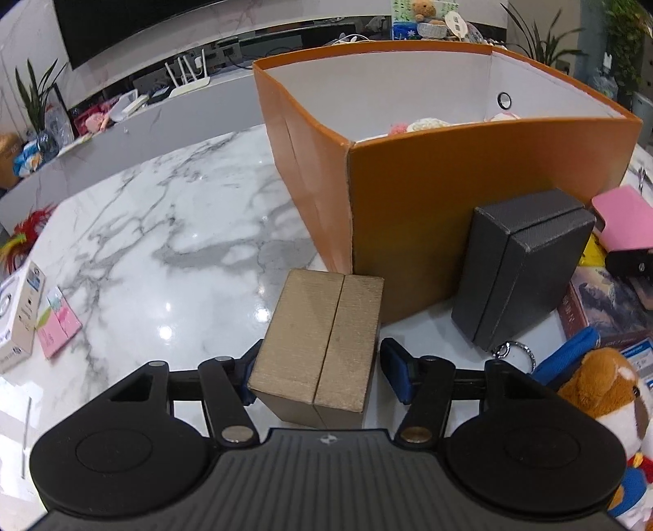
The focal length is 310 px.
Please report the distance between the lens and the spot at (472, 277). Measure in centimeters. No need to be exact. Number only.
14
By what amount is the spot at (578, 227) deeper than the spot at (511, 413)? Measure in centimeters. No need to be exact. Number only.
5
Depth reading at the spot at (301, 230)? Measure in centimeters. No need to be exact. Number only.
24
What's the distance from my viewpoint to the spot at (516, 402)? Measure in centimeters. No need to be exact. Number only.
6
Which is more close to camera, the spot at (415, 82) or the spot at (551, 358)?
spot at (551, 358)
